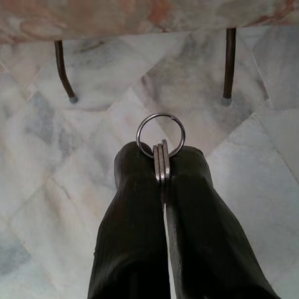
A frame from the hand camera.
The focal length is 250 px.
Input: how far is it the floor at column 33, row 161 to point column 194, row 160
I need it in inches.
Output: 32.4 inches
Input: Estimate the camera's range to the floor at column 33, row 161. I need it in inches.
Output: 31.8 inches
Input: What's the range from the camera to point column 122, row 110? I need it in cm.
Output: 78.3 centimetres
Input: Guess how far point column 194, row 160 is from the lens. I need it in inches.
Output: 3.3 inches
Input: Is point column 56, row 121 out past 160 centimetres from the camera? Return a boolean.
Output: false
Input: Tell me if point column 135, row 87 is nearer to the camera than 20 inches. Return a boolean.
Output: false
